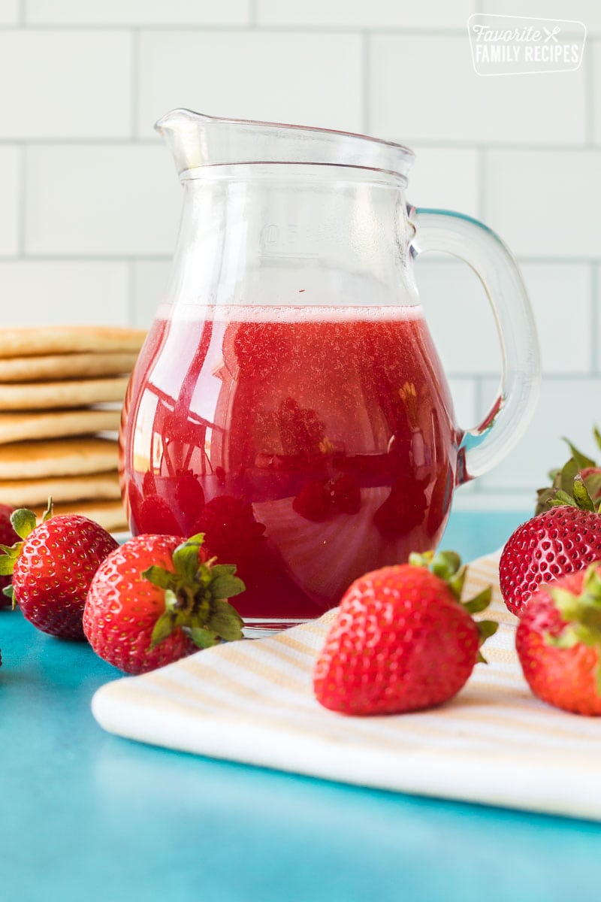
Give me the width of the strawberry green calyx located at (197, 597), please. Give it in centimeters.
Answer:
About 3.0 centimeters across.
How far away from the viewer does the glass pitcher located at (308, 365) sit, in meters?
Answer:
It's 0.497 meters away.
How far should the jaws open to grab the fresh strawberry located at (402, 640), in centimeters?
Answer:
I'd estimate 3.9 centimeters.
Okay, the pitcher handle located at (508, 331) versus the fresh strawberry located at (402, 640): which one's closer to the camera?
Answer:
That would be the fresh strawberry.
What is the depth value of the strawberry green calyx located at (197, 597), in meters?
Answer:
That's 0.465 meters.
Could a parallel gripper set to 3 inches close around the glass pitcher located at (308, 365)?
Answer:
No.
